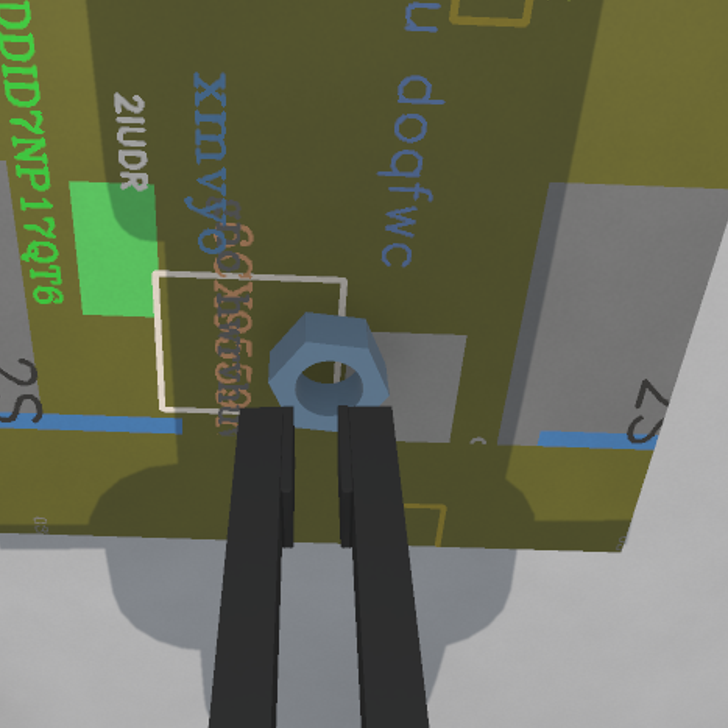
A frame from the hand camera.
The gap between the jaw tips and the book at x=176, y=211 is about 4.7 centimetres.
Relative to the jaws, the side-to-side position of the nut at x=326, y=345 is 0.2 centimetres right.
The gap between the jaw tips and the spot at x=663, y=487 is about 11.3 centimetres.
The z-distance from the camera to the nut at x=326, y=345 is 16.7 centimetres.
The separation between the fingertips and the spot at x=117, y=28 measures 6.9 centimetres.
